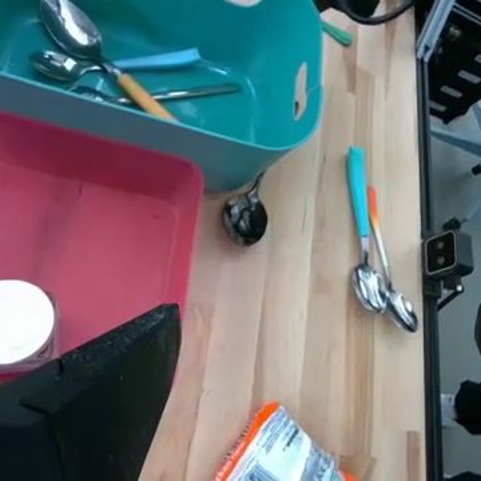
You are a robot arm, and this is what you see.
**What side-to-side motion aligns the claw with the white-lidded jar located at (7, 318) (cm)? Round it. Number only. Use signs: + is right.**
-16

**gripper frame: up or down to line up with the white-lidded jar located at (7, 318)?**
down

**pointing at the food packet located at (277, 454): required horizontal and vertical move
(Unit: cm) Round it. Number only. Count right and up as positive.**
-2, -21

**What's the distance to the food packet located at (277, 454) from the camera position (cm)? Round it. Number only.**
33

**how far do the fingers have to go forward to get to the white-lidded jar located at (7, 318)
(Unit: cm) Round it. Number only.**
10

